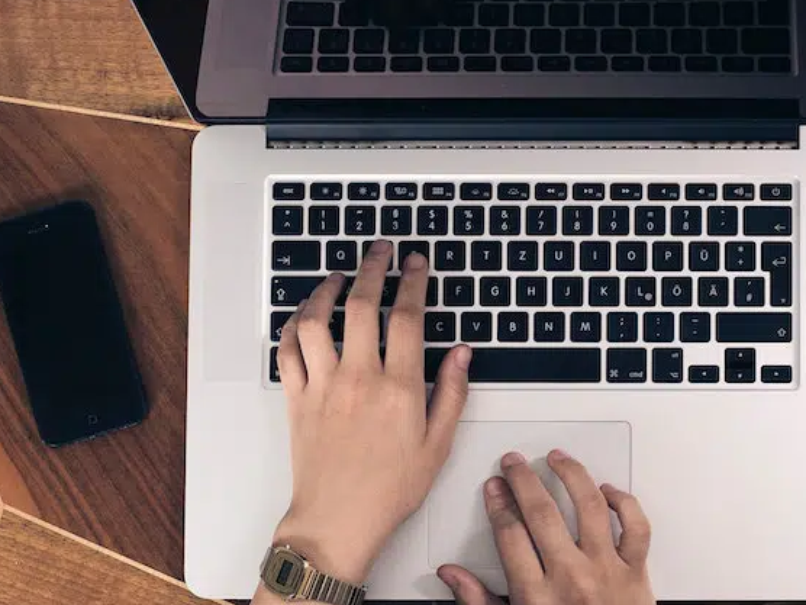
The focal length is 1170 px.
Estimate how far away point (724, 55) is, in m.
0.570
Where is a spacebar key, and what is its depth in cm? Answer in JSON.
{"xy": [525, 363], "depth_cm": 60.2}
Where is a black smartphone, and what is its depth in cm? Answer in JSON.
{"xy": [67, 322], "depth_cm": 63.4}
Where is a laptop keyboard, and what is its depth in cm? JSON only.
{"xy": [563, 274], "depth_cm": 60.1}
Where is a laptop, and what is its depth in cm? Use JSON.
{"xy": [544, 219], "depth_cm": 60.5}
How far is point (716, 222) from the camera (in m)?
0.602
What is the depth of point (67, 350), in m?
0.633
